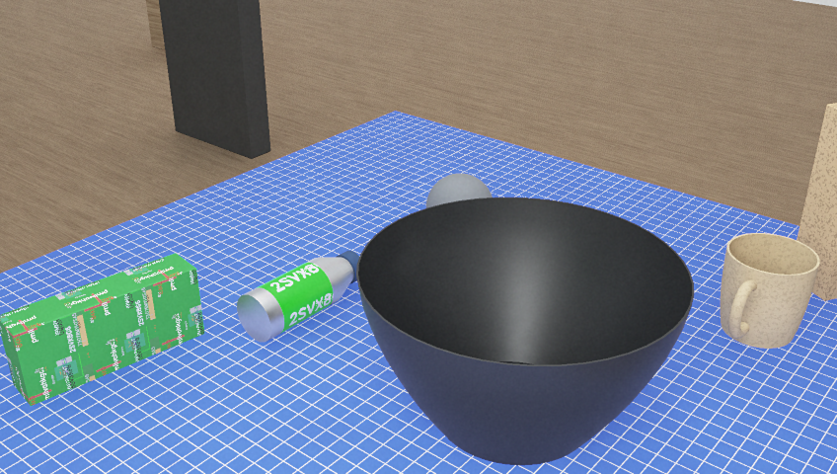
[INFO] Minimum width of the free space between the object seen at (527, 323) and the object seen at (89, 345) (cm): 17.4 cm
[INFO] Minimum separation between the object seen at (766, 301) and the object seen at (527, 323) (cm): 9.6 cm
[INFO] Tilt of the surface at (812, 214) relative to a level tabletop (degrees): 90°
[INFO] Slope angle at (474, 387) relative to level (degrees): 74°
